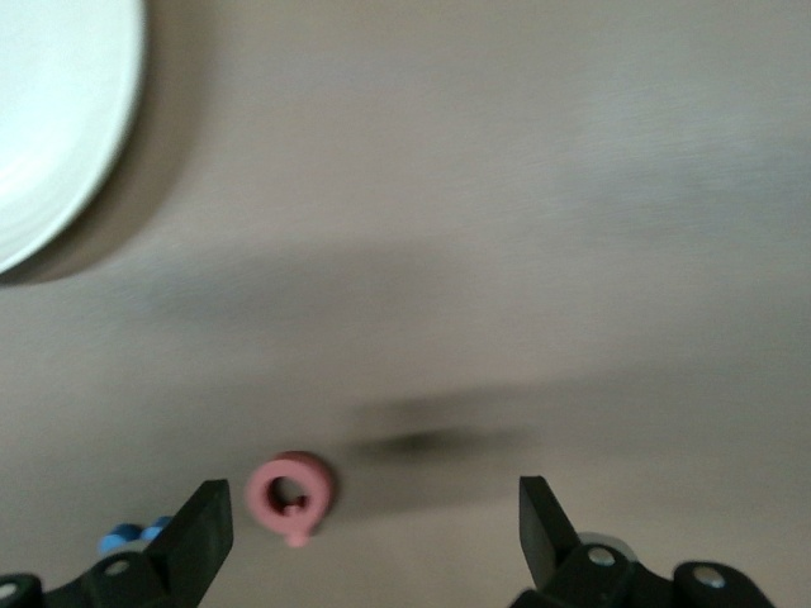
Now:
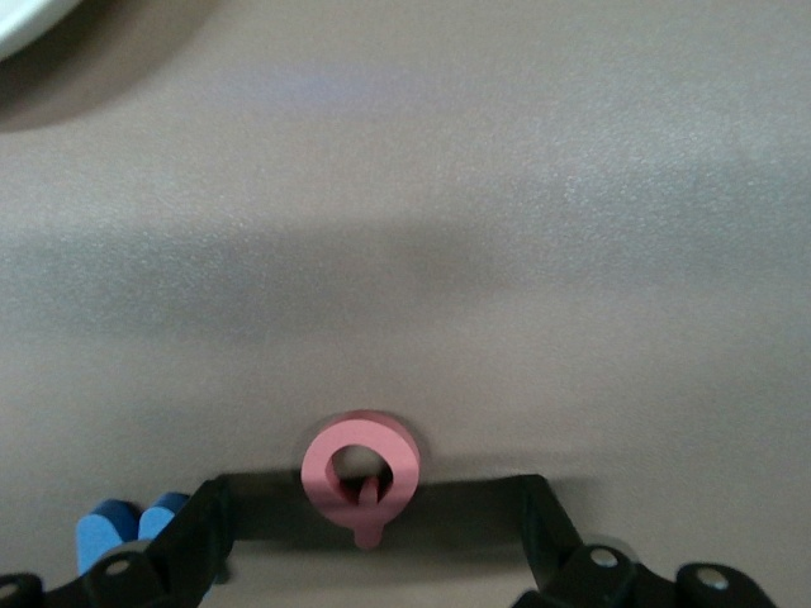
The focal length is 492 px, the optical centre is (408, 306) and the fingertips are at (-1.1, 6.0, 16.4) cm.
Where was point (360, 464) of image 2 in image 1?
[290, 488]
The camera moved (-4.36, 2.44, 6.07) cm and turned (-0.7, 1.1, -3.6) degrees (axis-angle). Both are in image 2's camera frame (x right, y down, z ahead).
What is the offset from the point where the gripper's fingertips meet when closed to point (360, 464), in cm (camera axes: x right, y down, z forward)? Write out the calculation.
Same point in image 1: (290, 488)
Lens distortion: small
Corrected for the turn = (290, 488) rotated by (0.7, -1.1, 3.6) degrees = (269, 474)
Parallax in x = 269 - 360 = -91 px
Pixels from centre = 269 - 408 = -139 px
Depth = (focal length * move right - pixels from centre * move ahead) / parallax = (492 * (-4.36) - (-139) * 6.07) / (-91) = (-2145.12 - (-843.73)) / (-91) = -1301.39 / (-91) = 14.3 cm
Right of the camera = (x - centre x) * depth / focal length = (360 - 408) * 14.3 / 492 = -1.4 cm
Down from the camera = (y - centre y) * depth / focal length = (464 - 306) * 14.3 / 492 = 4.6 cm
Offset = (right, down, depth) - fingertips = (-1.4, 4.6, 14.3) - (-1.1, 6.0, 16.4) = (-0.3, -1.4, -2.1) cm
Between the fingers? maybe
